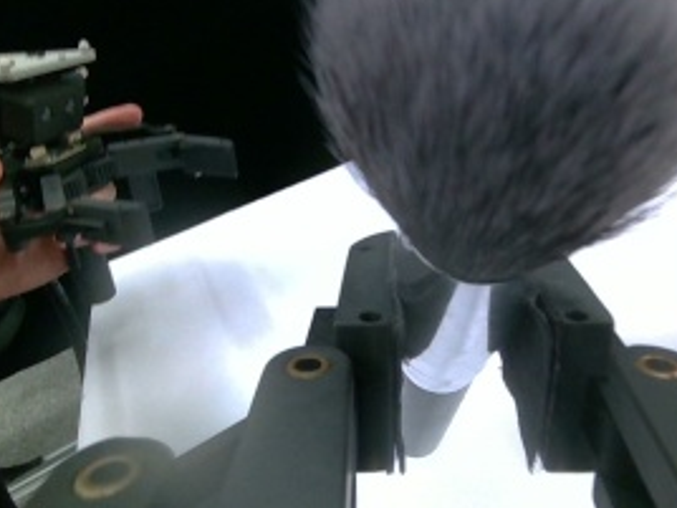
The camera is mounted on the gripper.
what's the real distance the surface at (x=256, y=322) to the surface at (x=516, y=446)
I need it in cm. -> 21 cm
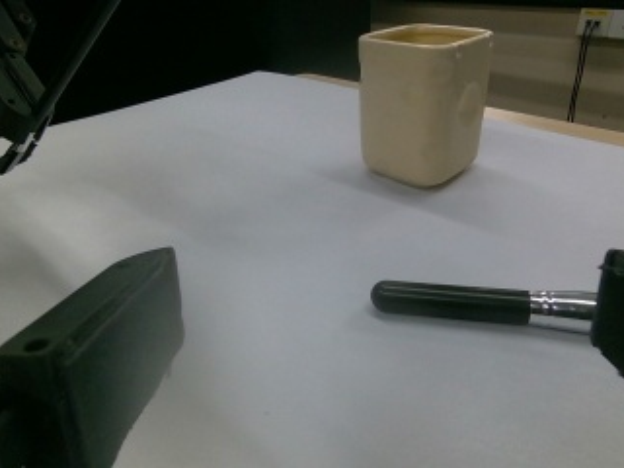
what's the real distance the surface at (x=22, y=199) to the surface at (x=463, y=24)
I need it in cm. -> 148 cm
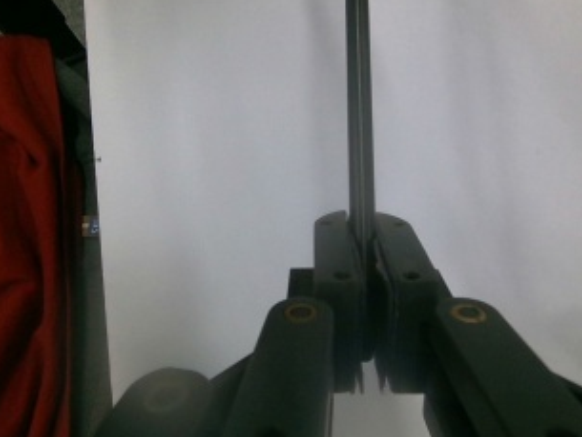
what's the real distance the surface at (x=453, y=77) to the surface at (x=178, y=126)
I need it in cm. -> 12 cm
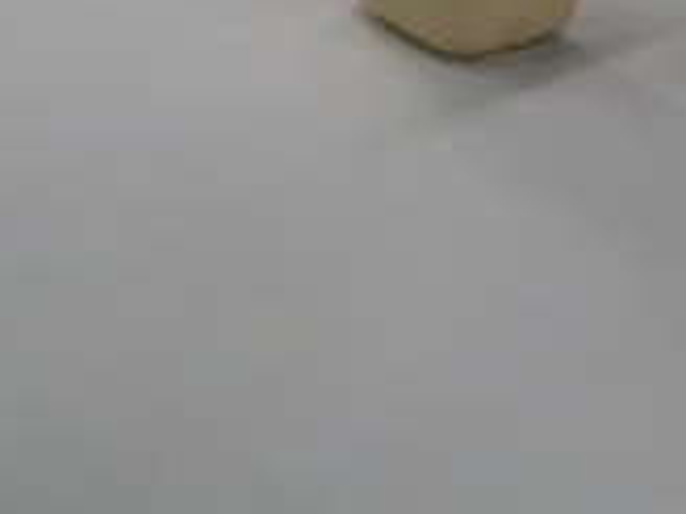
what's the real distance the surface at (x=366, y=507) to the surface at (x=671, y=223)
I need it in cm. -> 16 cm
